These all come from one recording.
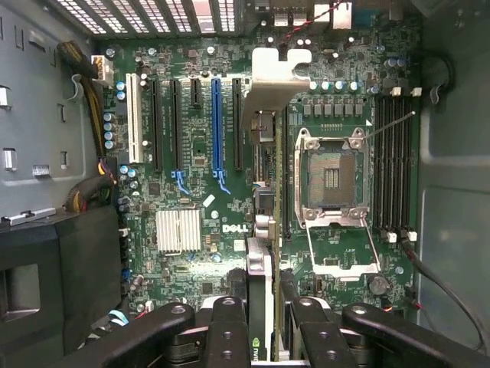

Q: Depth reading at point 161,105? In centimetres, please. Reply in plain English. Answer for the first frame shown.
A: The depth of point 161,105 is 30.3 centimeters.
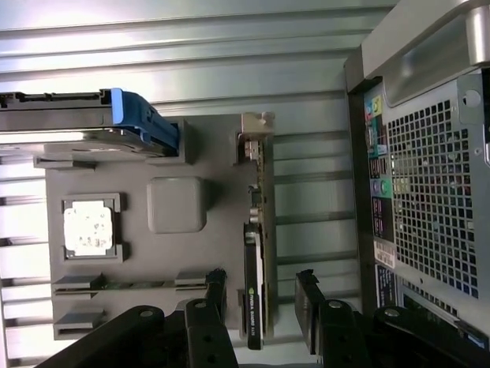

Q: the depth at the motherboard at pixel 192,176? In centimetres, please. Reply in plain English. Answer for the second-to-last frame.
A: From where the picture was taken, the motherboard at pixel 192,176 is about 30.9 centimeters away.
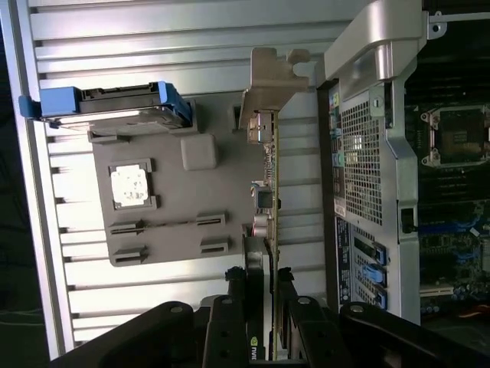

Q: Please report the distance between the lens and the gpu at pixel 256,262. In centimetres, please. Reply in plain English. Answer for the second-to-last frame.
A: The distance between the lens and the gpu at pixel 256,262 is 22.4 centimeters.
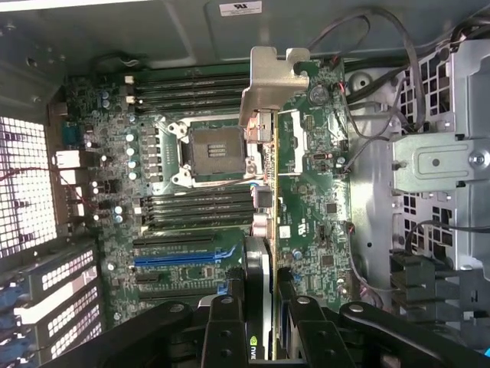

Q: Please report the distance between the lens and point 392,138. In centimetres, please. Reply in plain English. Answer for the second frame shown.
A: Measured from the camera, point 392,138 is 24.2 centimeters away.
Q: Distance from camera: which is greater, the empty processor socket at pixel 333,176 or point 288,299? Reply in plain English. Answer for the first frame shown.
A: Comparing how far the empty processor socket at pixel 333,176 and point 288,299 are from the camera, the farther is the empty processor socket at pixel 333,176.
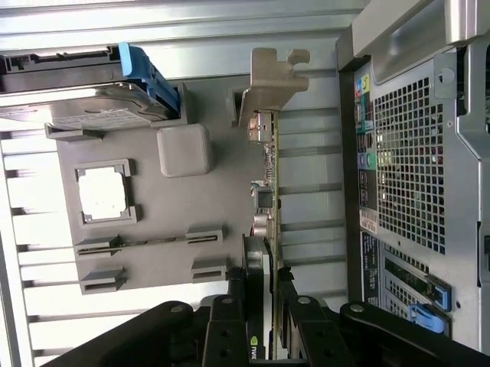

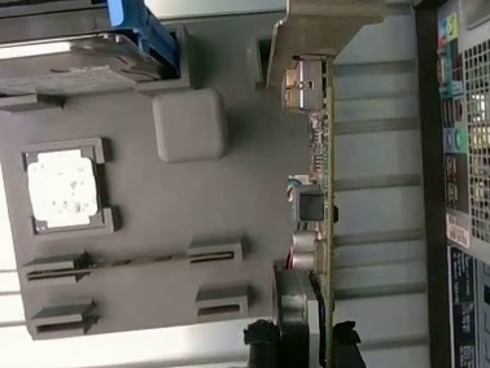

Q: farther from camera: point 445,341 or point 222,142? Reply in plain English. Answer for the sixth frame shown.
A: Comparing point 222,142 and point 445,341, the more distant object is point 445,341.
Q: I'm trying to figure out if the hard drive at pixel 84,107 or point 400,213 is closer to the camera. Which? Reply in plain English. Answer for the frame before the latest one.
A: Between point 400,213 and the hard drive at pixel 84,107, the nearer to the camera turns out to be the hard drive at pixel 84,107.
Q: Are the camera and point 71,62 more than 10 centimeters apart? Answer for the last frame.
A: yes
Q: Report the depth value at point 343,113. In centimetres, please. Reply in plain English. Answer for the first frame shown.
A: Point 343,113 lies at roughly 30.3 centimeters from the camera.
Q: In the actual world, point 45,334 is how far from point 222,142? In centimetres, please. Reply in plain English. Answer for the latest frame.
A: Point 45,334 and point 222,142 are 21.5 centimeters apart.
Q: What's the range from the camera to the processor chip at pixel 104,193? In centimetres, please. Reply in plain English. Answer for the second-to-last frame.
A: The processor chip at pixel 104,193 is at a depth of 29.5 centimeters.
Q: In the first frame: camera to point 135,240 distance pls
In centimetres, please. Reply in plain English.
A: The range from the camera to point 135,240 is 31.3 centimeters.
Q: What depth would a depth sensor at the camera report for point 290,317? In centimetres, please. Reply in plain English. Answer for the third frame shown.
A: The photo places point 290,317 at a depth of 10.3 centimeters.
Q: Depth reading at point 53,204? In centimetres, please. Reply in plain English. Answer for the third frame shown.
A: Point 53,204 has a depth from the camera of 39.4 centimeters.
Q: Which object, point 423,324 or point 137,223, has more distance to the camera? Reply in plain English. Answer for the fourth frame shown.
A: When point 423,324 and point 137,223 are compared by camera distance, the farther is point 137,223.
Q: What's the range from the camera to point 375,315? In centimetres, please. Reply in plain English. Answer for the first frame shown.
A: The distance between the camera and point 375,315 comes out to 9.7 centimeters.
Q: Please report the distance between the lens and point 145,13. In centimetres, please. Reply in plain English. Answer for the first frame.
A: Looking through the camera, point 145,13 is about 25.0 centimeters away.
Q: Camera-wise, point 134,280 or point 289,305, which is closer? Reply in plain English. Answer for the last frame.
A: Depth-wise, of point 134,280 and point 289,305, the nearer is point 289,305.
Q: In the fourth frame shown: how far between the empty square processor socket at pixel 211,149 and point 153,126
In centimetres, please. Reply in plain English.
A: Going straight from the empty square processor socket at pixel 211,149 to point 153,126 covers 6.8 centimeters.
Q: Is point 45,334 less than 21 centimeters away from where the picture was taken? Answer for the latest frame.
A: no
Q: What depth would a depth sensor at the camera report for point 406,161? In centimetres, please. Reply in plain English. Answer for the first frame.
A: The camera sees point 406,161 at a depth of 30.6 centimeters.
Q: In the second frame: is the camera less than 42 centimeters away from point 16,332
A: yes
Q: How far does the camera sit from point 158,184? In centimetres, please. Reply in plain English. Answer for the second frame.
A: Point 158,184 is at a depth of 15.8 centimeters.
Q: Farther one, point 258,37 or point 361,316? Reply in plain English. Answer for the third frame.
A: Of point 258,37 and point 361,316, the camera is farther from point 258,37.
